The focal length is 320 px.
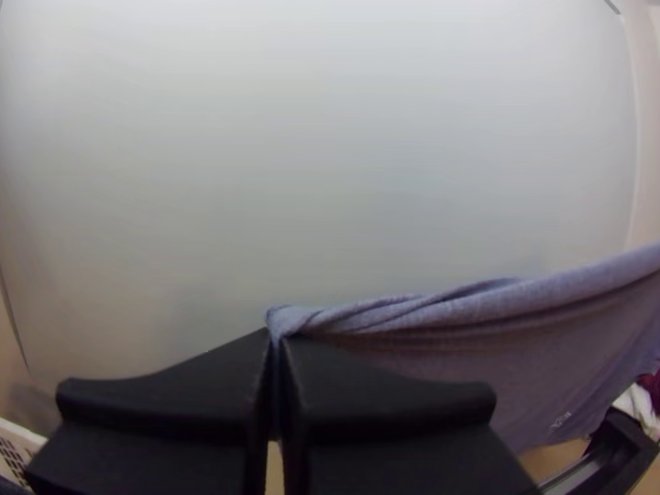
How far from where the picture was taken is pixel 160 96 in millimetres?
433

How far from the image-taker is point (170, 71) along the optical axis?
0.424m

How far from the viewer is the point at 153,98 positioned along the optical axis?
43.1 centimetres

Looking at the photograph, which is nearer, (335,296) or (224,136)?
(224,136)

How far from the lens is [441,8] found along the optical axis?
45.1 cm

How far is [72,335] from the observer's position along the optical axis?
519 millimetres

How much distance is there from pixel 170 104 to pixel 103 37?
21.7cm

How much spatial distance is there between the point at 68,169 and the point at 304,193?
0.455m

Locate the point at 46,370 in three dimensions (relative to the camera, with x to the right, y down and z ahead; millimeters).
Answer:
(-725, 331, 530)

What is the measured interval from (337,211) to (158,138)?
33.3 centimetres

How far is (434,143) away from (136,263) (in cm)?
58.9

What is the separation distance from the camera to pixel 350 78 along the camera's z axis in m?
0.478

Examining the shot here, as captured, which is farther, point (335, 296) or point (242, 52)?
point (335, 296)

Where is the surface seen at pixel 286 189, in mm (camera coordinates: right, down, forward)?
(-71, -97, 515)

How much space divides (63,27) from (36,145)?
259 mm

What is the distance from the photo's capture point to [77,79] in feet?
1.262

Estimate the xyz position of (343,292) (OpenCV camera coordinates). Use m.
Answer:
(0.026, 0.084, 0.584)

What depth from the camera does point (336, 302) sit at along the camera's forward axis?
0.587 m

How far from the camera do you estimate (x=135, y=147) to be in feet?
1.473

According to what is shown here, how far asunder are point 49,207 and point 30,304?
0.264 meters
